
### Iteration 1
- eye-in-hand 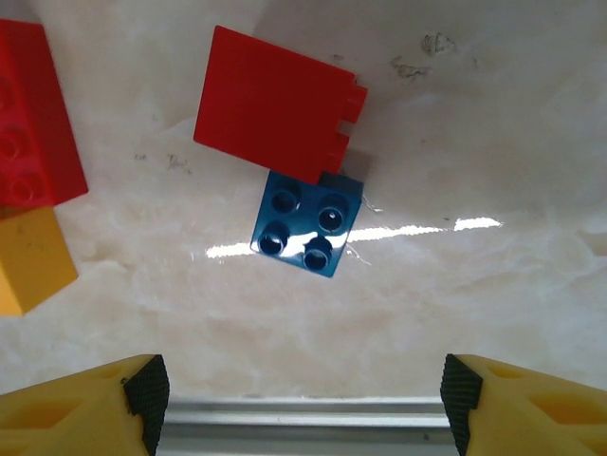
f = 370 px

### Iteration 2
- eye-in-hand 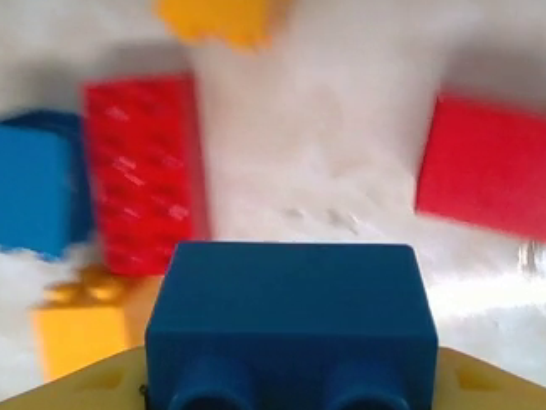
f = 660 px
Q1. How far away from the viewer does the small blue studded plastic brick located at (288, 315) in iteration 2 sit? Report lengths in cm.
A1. Roughly 7.4 cm.

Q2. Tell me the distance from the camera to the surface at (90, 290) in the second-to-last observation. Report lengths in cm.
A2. Roughly 18.0 cm.

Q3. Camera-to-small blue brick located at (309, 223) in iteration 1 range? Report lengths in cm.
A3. Roughly 12.3 cm.

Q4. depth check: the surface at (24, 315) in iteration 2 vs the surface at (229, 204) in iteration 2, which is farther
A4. The surface at (24, 315) in iteration 2.

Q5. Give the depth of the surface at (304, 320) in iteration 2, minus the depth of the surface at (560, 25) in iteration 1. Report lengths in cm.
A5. -3.5 cm.

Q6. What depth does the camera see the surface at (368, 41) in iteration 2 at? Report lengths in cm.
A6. Roughly 19.6 cm.

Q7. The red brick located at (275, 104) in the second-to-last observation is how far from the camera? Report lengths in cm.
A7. Roughly 10.0 cm.

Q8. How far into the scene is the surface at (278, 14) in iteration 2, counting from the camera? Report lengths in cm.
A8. Roughly 18.3 cm.

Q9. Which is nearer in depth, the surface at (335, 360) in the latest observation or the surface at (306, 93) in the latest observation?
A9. The surface at (335, 360) in the latest observation.

